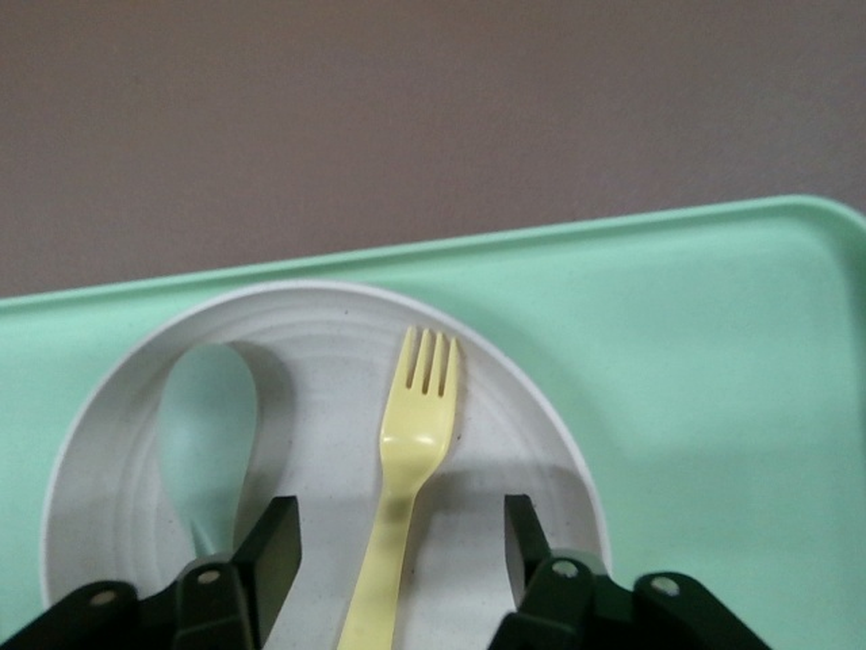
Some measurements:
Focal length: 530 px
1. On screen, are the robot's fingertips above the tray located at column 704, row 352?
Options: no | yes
no
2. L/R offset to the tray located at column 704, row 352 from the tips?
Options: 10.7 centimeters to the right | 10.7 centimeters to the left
10.7 centimeters to the right
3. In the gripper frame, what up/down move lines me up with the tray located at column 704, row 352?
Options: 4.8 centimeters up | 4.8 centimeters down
4.8 centimeters up
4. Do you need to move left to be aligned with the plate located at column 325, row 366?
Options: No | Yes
Yes
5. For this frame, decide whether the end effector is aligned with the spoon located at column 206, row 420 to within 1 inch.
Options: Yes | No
No
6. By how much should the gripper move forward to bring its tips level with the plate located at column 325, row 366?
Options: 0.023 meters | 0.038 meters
0.038 meters
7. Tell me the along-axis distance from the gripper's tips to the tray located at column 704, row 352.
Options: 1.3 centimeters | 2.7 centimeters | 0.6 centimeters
2.7 centimeters
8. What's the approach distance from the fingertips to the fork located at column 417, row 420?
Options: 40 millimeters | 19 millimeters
19 millimeters
